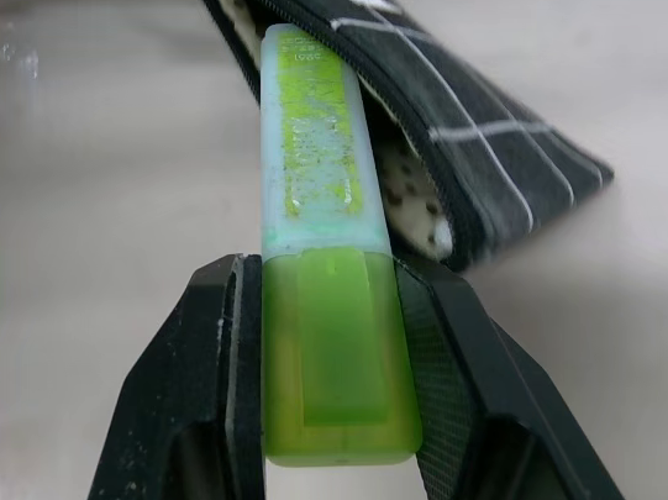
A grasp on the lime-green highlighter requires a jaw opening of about 24 mm.
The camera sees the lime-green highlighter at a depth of 73 mm.
